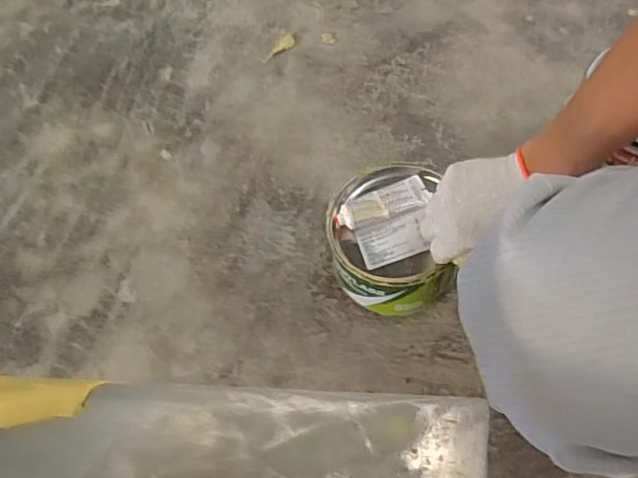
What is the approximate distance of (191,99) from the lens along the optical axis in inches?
33.02

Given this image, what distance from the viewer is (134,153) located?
80.2 cm

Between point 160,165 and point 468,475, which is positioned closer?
point 468,475

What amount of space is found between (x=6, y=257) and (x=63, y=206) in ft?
0.309

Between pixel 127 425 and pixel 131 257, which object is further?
pixel 131 257

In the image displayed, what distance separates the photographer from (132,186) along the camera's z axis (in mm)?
777

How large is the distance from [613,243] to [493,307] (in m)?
0.070

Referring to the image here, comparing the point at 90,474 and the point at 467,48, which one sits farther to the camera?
the point at 467,48

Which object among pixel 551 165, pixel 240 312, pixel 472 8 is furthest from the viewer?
pixel 472 8

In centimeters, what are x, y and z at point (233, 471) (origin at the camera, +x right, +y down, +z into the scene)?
(-3.5, 9.7, 23.4)

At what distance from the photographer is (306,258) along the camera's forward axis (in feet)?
2.282

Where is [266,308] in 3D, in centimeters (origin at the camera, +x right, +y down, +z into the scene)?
(-6.4, 8.5, 67.6)

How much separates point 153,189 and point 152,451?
0.583 metres

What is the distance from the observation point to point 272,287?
68.5 cm

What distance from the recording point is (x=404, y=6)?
0.872 metres

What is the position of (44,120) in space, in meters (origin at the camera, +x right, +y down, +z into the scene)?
(-0.412, -0.180, 0.850)

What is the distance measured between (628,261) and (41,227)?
0.722 metres

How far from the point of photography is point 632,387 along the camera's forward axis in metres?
0.258

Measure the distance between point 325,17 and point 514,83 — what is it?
326mm

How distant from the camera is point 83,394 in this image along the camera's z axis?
0.737ft

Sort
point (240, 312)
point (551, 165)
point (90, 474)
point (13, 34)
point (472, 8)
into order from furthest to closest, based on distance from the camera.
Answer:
point (13, 34), point (472, 8), point (240, 312), point (551, 165), point (90, 474)

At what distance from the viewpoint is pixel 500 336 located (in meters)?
0.286

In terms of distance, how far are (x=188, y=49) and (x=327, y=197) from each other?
36.5 cm
